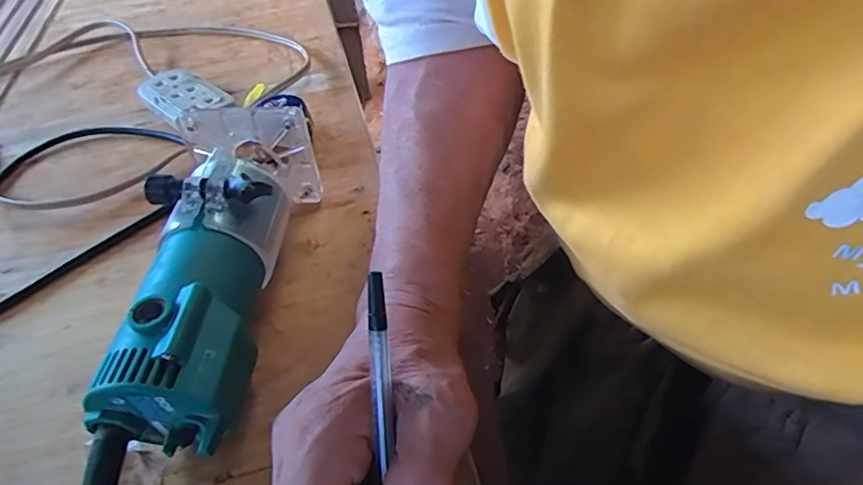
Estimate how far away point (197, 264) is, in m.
0.304
